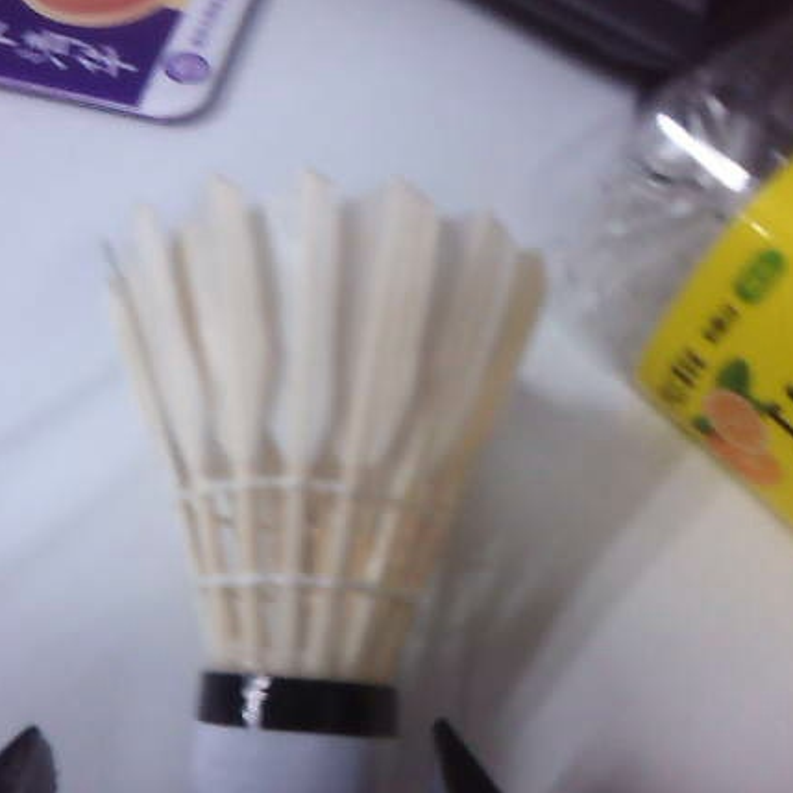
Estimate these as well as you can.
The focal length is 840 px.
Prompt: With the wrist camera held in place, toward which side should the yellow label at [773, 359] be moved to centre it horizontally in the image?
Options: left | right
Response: left

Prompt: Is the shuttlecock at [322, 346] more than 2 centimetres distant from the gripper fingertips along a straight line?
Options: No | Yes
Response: Yes

